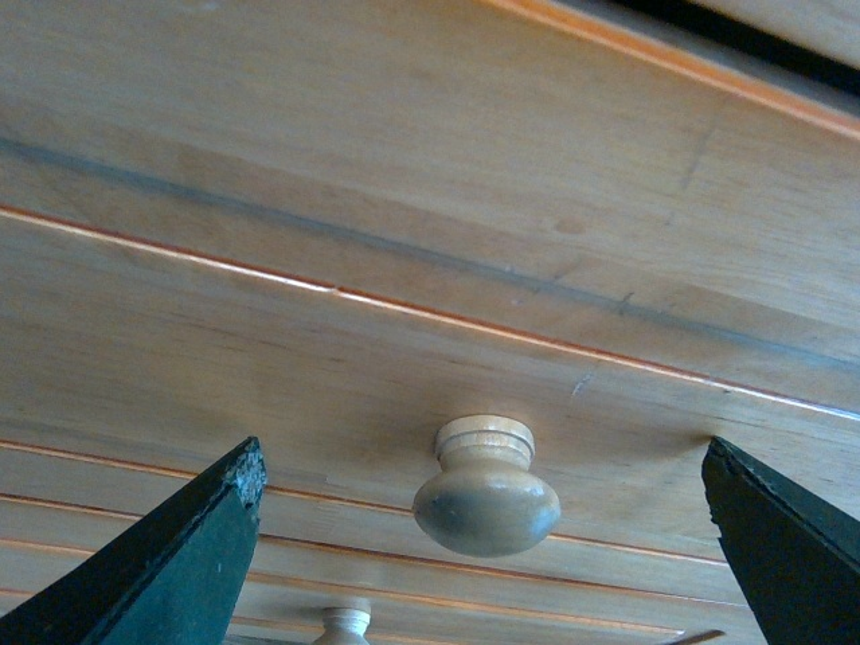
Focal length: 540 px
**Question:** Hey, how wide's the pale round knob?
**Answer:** Somewhere near 22 millimetres.

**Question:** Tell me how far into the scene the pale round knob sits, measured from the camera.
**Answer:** Estimated at 85 millimetres.

